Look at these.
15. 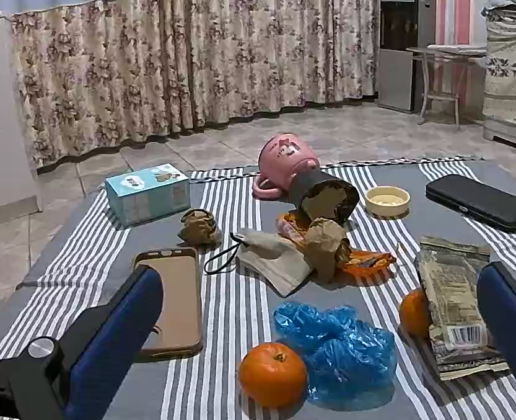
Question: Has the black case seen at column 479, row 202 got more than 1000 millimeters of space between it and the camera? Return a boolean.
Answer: false

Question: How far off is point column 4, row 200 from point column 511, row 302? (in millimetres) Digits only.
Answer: 1996

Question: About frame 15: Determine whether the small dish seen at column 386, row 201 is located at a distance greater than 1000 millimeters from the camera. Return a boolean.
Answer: false

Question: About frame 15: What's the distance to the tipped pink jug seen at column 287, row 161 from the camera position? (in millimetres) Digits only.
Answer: 537

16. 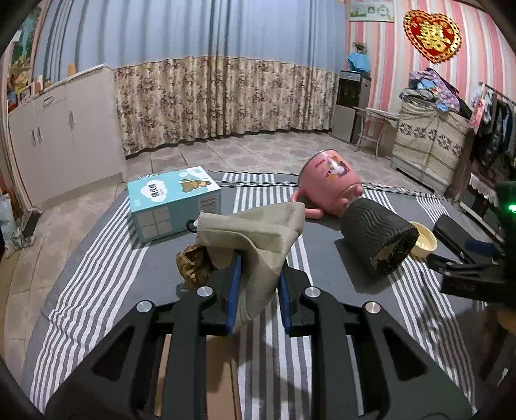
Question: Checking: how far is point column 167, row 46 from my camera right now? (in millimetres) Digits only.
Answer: 1323

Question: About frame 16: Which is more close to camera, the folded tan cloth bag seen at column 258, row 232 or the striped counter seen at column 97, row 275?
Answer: folded tan cloth bag

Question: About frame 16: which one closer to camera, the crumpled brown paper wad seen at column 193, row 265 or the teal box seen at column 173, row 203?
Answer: crumpled brown paper wad

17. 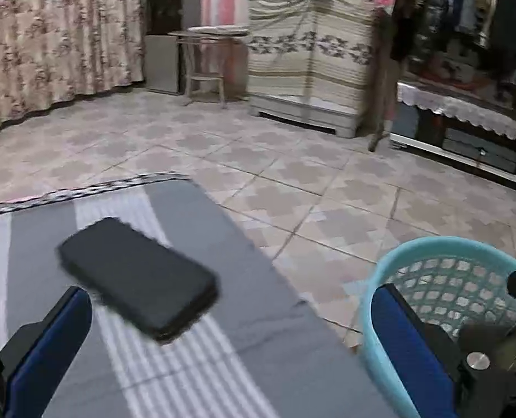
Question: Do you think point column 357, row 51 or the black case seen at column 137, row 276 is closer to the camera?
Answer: black case seen at column 137, row 276

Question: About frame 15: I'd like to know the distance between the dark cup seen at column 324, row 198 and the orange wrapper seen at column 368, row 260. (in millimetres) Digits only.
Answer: 111

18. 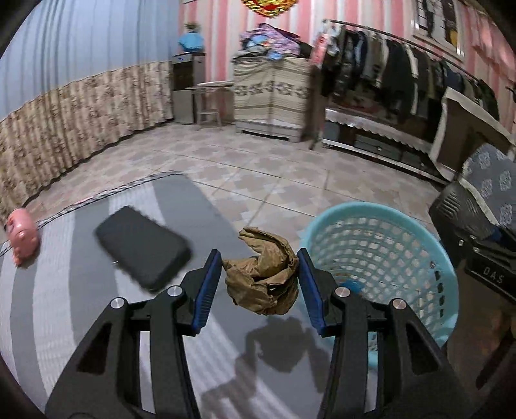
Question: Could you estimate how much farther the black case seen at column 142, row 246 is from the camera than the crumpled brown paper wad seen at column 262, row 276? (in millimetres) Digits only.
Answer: 116

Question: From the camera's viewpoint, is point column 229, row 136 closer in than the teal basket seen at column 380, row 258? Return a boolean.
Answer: false

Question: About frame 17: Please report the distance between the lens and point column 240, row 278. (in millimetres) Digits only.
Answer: 312

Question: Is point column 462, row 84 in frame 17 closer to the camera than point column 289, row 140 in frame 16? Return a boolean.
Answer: true

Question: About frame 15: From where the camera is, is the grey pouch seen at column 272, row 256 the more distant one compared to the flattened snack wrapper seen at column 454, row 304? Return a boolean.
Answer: true

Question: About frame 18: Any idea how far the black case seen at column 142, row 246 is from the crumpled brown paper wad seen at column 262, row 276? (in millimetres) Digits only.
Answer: 186

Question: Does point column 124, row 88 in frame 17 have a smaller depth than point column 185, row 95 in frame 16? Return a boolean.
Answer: false

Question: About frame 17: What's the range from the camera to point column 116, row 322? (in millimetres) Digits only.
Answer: 252

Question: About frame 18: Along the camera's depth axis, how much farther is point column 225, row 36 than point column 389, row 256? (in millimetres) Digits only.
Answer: 1563

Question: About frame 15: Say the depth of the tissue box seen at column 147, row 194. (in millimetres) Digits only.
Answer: 508

